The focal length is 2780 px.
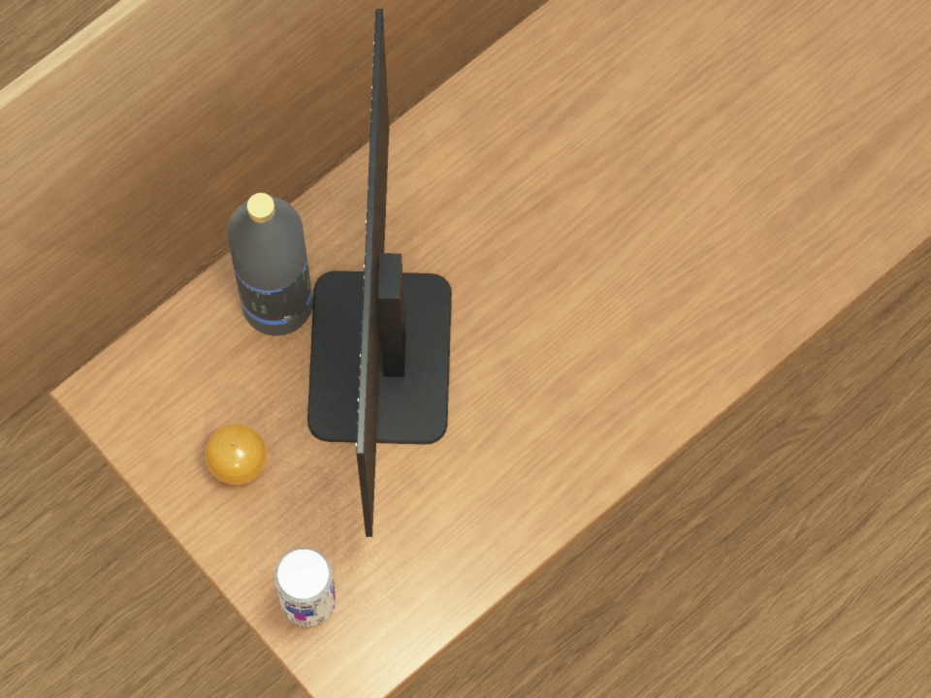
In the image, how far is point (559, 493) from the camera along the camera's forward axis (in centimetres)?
334.2

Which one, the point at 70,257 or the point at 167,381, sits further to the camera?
the point at 70,257

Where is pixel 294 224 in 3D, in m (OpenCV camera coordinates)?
(-0.197, -0.143, 3.190)

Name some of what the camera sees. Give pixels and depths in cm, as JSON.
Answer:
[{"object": "monitor", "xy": [385, 320], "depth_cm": 319.4}]

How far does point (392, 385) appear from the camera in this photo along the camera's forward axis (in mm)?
3378

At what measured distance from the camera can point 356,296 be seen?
3417 mm

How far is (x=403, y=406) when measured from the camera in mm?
3369

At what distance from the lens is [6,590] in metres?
4.084

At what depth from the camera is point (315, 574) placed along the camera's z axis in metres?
3.182

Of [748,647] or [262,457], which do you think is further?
[748,647]

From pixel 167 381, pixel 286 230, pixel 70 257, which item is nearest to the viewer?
pixel 286 230

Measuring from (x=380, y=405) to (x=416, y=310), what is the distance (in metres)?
0.130

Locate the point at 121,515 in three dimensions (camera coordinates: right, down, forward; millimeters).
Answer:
(-511, 247, 4124)

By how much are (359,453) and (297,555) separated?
0.321 metres

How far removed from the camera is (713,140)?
3500 mm

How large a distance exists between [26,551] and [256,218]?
114.7 centimetres

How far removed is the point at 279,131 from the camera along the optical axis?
4.072 metres

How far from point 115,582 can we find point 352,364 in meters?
0.861
